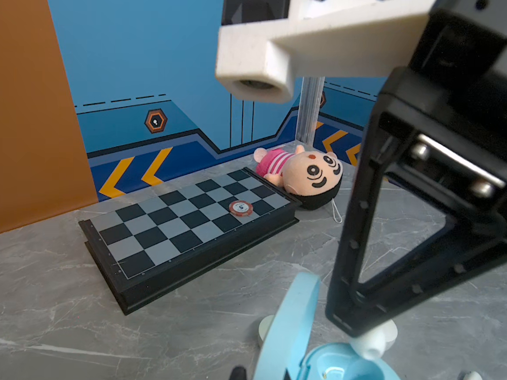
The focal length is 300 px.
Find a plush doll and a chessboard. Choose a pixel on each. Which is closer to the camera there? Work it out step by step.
Plush doll: at (304, 171), depth: about 53.5 cm
Chessboard: at (154, 243), depth: about 41.0 cm
Depths: 41.0 < 53.5
Closer to the camera: chessboard
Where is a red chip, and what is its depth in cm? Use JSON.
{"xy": [239, 206], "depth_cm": 49.7}
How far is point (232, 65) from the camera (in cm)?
12.3
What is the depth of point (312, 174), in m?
0.53
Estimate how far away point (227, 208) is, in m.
0.49
